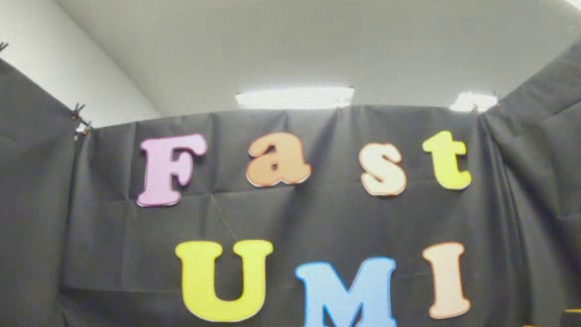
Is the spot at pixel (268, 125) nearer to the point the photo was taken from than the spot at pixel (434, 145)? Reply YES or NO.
NO.
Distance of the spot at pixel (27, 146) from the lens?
Relative to the camera, the spot at pixel (27, 146) sits at a depth of 99.9 centimetres.
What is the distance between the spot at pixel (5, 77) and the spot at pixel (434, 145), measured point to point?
The straight-line distance between the spot at pixel (5, 77) and the spot at pixel (434, 145) is 176.9 centimetres.
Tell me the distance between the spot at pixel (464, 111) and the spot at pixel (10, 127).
Going straight from the spot at pixel (464, 111) to the spot at pixel (10, 127) covers 186.9 centimetres.
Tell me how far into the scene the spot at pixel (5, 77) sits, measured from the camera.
The range from the camera to the spot at pixel (5, 77) is 87.6 centimetres.
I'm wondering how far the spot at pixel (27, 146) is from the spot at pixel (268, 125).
A string stretched from the spot at pixel (268, 125) to the spot at pixel (27, 146) would measure 105.6 centimetres.
